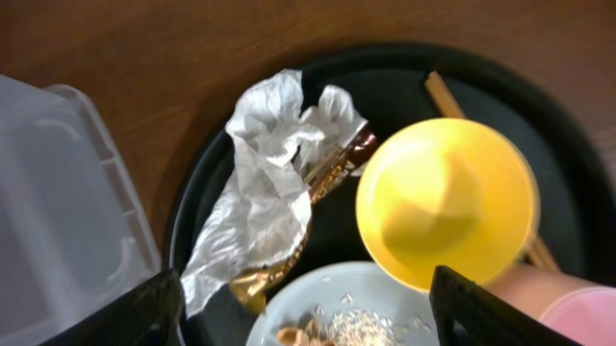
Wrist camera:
To be in line with the black tray at pixel <379, 71>, the fingertips should slide 5.7 cm right.
The straight-line distance between the gripper tips and the pale grey plate at pixel <321, 289> is 17.3 cm.
The black tray at pixel <379, 71> lies ahead of the gripper tips, along the gripper axis, by 19.2 cm.
The vertical component of the black tray at pixel <379, 71>'s offset from the gripper axis, in the wrist image, is 3.5 cm up.
